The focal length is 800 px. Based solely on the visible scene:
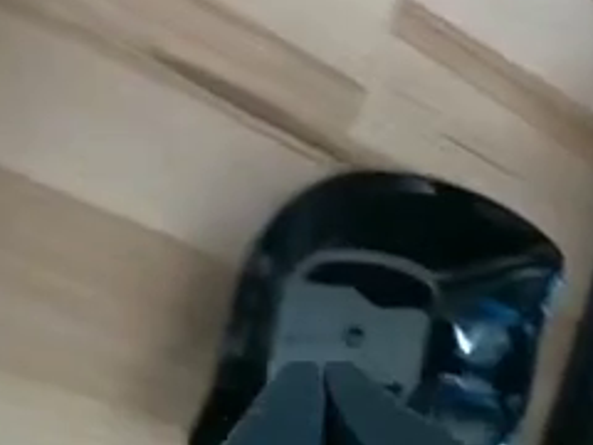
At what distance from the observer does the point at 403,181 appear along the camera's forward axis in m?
0.201

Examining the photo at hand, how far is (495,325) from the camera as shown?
209mm

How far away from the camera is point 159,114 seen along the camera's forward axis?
199 millimetres

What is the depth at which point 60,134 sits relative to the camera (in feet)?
0.620

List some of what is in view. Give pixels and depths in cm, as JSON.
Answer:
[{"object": "glossy black mini plate", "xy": [396, 322], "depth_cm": 19.9}]

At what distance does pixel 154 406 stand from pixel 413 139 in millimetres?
101

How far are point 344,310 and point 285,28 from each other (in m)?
0.075

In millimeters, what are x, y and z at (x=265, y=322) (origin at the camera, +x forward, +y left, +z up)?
(184, 7, -23)

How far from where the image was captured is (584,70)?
0.253 m

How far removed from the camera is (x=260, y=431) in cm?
8.1

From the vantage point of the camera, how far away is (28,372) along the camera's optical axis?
0.185 meters

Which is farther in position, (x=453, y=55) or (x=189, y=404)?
(x=453, y=55)

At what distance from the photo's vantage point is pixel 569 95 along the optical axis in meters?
0.250

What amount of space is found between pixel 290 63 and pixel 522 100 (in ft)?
0.245

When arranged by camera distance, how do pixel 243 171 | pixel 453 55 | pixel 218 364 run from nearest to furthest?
pixel 218 364 < pixel 243 171 < pixel 453 55

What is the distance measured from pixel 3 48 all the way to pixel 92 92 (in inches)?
0.87

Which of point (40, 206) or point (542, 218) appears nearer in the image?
point (40, 206)

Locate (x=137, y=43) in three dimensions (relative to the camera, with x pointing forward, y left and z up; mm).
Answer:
(197, 39, 43)
